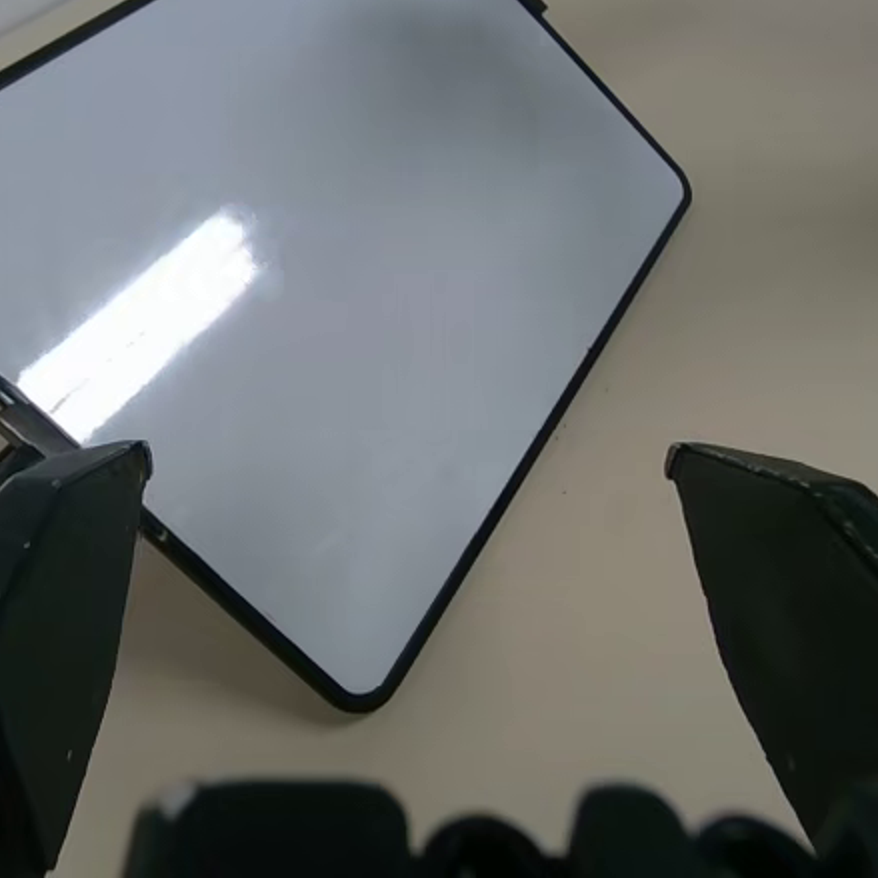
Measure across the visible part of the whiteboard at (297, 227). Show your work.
Actual size ≈ 19.1 cm
Edges: (81, 31), (537, 445)
Apparent size = √((537 − 81)² + (445 − 31)²) = 616 px
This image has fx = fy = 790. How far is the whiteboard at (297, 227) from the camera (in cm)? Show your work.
Depth = focal length × actual size / apparent size = 790 × 19.1 / 616 = 24.5 cm
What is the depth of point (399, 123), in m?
0.281
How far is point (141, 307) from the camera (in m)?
0.214
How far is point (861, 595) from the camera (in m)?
0.067
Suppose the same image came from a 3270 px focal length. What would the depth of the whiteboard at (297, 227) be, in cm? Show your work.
Depth = focal length × actual size / apparent size = 3270 × 19.1 / 616 = 101.4 cm
